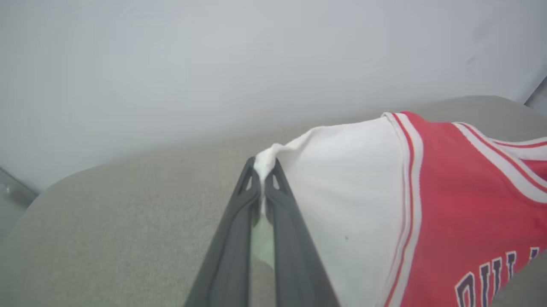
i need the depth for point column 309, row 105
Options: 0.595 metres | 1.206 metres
0.595 metres

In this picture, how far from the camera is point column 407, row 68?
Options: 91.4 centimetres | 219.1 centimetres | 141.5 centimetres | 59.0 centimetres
59.0 centimetres

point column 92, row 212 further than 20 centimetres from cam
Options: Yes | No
Yes

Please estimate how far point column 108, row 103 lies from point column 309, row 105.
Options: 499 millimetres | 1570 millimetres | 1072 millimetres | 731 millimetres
499 millimetres

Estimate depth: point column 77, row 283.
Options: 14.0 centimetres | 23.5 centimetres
23.5 centimetres

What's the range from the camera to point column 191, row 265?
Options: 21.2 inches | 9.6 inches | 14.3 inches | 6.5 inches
9.6 inches

